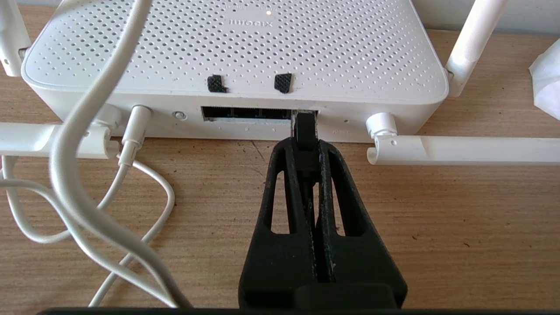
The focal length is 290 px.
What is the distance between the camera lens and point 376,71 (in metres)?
0.14

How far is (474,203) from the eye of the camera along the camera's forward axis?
0.479 feet

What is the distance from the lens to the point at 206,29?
0.474 feet

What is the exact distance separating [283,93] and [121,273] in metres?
0.10

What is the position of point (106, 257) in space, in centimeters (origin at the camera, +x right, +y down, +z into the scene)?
(-6.1, 3.4, 10.0)

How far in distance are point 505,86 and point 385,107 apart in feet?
0.41

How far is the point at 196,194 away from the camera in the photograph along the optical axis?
0.14 m

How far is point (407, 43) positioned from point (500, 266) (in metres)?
0.12

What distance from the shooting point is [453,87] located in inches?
6.54

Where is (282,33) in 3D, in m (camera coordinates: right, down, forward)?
(0.002, -0.067, 0.148)

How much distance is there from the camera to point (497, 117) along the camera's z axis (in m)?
0.18

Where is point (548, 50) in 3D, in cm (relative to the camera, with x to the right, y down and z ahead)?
(19.0, -7.8, 19.8)

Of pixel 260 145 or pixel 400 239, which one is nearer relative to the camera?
pixel 400 239

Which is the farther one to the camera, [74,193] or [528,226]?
[528,226]

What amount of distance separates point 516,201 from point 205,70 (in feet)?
0.57

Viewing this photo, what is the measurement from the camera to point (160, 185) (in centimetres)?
13.7

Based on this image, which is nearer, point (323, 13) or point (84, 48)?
point (84, 48)

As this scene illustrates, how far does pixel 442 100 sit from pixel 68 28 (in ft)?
0.61

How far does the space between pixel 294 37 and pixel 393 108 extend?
6.2 centimetres

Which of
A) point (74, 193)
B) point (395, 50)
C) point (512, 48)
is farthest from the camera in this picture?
point (512, 48)

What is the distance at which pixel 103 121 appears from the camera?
12.2 centimetres

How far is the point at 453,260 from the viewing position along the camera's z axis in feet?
0.43

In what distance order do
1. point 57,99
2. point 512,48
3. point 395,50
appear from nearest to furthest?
point 57,99
point 395,50
point 512,48
